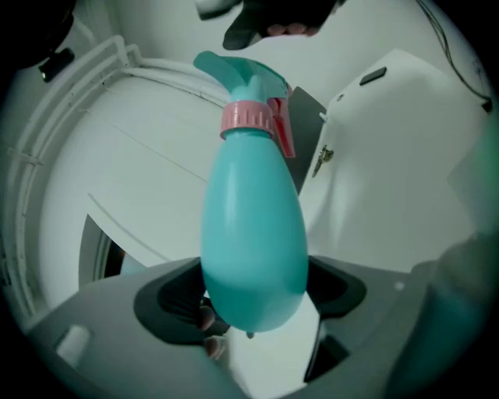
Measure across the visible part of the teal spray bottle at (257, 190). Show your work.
Actual span ~ 6.1 cm
Edge pixels: (206, 192), (295, 189)
Span in pixels = sqrt((295 - 206)**2 + (192 - 189)**2) = 89 px
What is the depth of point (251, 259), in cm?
6.3
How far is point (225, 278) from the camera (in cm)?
6.4
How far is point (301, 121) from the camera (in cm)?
46.4
